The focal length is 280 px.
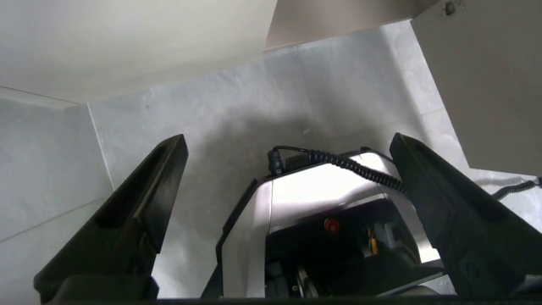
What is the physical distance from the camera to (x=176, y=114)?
0.690 meters

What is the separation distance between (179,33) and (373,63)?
544 mm

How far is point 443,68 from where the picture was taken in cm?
60.8

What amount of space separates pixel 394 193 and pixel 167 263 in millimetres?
607

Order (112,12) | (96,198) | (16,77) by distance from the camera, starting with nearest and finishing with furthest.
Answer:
(112,12) → (16,77) → (96,198)

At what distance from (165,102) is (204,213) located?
303 mm

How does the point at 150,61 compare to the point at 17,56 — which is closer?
the point at 17,56

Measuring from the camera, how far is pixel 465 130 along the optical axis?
24.65 inches

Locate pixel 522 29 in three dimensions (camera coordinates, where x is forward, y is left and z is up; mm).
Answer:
(433, -400, 199)

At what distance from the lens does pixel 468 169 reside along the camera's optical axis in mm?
805

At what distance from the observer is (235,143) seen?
2.367 ft

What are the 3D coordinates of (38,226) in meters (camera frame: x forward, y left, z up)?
(0.430, 0.367, -0.113)

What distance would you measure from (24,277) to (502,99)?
2.760 feet

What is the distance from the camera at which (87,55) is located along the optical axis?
31.9 centimetres

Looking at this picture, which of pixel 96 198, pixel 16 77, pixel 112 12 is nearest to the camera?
pixel 112 12

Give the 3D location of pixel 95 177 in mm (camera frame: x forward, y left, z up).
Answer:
(632, 406, -52)

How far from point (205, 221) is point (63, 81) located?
47.4 cm

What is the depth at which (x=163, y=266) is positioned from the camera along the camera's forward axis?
0.746 meters

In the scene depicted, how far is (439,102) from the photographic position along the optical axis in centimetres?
76.3

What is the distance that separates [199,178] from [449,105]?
2.089 ft

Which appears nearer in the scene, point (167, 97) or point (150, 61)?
point (150, 61)

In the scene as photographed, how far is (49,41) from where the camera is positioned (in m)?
0.267
